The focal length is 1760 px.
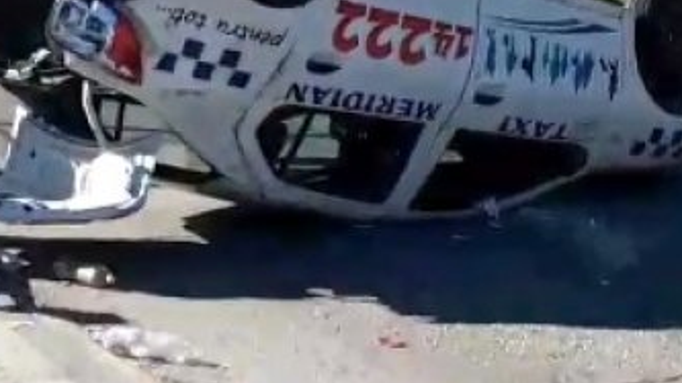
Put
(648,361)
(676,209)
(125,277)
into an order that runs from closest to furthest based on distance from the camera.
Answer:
(648,361) < (125,277) < (676,209)

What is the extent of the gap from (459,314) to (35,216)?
1712 millimetres

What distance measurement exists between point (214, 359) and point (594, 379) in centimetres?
129

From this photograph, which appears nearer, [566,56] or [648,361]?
[648,361]

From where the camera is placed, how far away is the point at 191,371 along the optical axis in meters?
5.91

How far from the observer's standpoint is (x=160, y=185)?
7874 mm

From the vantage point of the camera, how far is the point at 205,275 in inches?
285

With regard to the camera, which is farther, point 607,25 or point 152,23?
point 607,25

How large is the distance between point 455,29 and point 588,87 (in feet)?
3.02

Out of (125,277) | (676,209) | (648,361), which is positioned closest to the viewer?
(648,361)

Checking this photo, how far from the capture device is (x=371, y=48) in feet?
23.8

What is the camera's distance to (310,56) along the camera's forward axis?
23.2ft

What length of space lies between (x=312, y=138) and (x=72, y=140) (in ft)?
3.49

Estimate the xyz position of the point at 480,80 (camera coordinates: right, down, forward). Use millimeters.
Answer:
(605, -481, 7637)

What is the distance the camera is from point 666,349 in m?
6.18

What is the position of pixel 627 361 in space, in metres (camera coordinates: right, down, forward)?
(0.97, 0.58, 6.04)

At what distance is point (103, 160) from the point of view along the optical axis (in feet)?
23.2

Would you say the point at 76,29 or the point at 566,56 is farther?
the point at 566,56

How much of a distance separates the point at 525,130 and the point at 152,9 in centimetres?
209

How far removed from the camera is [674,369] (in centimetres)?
593

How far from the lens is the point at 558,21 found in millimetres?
7966

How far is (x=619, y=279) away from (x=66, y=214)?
2243mm

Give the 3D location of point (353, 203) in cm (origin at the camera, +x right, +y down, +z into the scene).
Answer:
(5, 5, 771)
